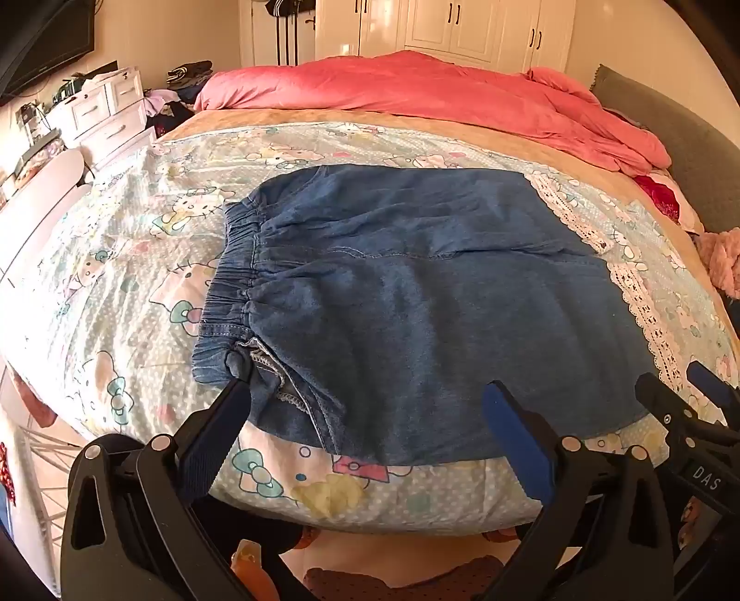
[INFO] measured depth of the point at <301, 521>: 14.7 cm
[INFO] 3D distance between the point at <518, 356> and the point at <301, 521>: 20.0 cm
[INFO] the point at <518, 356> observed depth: 19.5 cm
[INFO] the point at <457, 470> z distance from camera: 15.7 cm
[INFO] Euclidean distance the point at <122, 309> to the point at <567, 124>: 121.7 cm
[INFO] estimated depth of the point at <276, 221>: 25.7 cm
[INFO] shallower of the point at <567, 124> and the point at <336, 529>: the point at <336, 529>
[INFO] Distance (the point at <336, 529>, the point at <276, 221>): 26.7 cm
